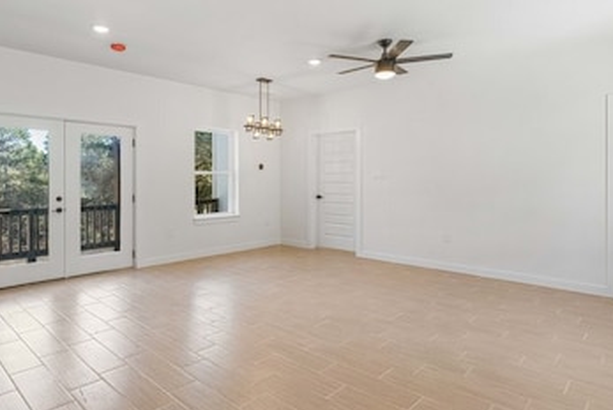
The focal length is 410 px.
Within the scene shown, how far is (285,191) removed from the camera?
804 centimetres

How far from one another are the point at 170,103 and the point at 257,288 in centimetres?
321

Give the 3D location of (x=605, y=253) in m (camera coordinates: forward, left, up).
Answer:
(4.95, -3.23, -0.50)

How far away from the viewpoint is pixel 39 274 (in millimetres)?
4825

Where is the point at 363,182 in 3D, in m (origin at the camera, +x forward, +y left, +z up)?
(6.86, -0.86, 0.40)

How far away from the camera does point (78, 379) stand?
2626mm

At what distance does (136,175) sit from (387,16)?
3947 millimetres

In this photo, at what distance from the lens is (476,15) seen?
390 centimetres

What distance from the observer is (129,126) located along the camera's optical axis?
5.58 metres

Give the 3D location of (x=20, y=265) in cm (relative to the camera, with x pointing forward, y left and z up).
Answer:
(466, 344, -71)

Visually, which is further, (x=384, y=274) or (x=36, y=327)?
(x=384, y=274)

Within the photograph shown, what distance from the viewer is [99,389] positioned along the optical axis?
2517 millimetres

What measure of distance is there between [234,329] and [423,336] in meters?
1.58

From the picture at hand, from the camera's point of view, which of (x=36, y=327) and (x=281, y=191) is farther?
(x=281, y=191)

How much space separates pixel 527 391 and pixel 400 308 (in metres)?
1.63

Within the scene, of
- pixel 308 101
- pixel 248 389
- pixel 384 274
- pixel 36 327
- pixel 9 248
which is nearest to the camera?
pixel 248 389

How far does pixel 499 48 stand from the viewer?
16.2ft

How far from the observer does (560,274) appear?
522 centimetres

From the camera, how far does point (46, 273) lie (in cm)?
489

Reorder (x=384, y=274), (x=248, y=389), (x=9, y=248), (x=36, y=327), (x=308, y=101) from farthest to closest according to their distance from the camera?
(x=308, y=101), (x=384, y=274), (x=9, y=248), (x=36, y=327), (x=248, y=389)

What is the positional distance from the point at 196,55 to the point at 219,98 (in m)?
2.01

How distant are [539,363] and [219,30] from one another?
3941mm

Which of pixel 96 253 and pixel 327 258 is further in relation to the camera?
pixel 327 258
